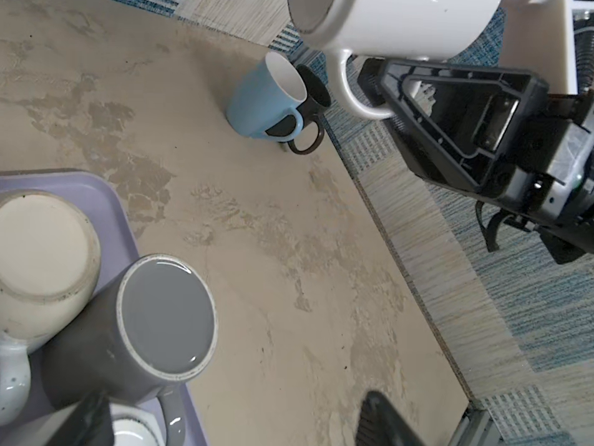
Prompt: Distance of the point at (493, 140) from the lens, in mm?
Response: That's 241 mm.

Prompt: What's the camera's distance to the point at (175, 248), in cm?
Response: That's 43.9 cm.

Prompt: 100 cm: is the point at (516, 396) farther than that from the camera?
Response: No.

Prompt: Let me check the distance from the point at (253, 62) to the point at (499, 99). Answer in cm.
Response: ~59.8 cm

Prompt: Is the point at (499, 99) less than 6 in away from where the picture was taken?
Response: No.

